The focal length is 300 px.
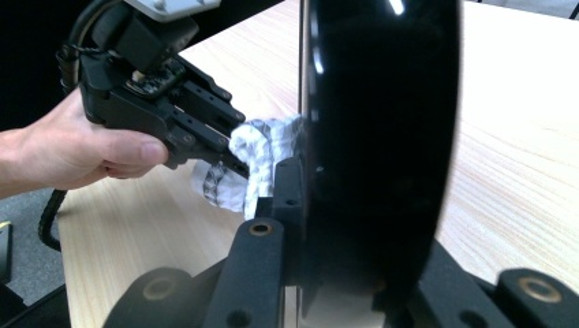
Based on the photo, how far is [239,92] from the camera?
0.39m

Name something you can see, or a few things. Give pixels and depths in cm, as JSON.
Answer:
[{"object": "plate", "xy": [376, 137], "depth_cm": 4.9}]

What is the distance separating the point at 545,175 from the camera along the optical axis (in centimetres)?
23.0

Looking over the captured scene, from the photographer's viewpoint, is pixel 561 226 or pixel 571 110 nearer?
pixel 561 226

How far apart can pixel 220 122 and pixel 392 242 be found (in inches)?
7.26

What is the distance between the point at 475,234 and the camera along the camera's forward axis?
0.691ft

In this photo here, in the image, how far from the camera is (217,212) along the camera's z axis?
10.51 inches

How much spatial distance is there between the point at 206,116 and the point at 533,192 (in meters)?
0.25

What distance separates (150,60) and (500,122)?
294mm

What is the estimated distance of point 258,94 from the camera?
0.38m

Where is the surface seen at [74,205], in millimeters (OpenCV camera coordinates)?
(-225, 44, 309)

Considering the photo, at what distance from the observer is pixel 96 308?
0.23 meters

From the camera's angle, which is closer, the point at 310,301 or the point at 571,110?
the point at 310,301

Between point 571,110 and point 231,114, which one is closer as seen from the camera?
point 231,114

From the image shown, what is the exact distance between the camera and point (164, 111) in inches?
6.94

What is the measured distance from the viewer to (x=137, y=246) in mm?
259

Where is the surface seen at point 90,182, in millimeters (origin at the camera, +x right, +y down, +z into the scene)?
(-159, 15, 237)

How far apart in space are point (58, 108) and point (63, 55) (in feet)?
0.12
